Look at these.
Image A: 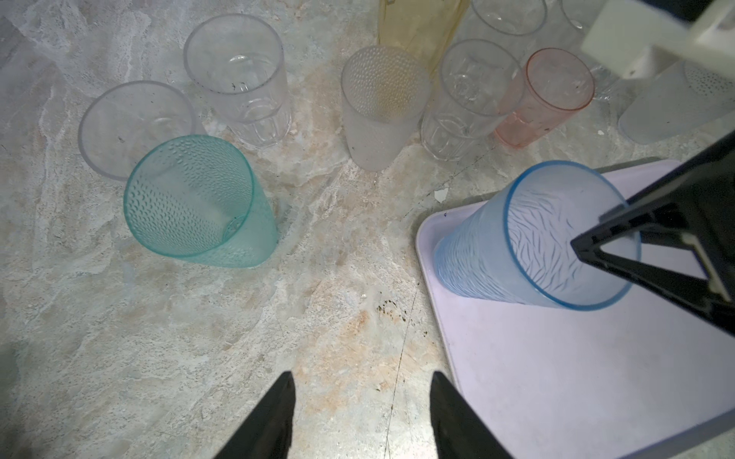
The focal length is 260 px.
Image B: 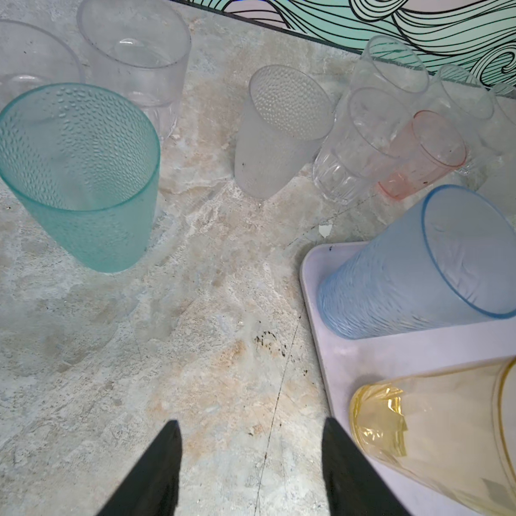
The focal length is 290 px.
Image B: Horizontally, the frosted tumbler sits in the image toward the right.
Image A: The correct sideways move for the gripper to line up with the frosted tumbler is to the right.
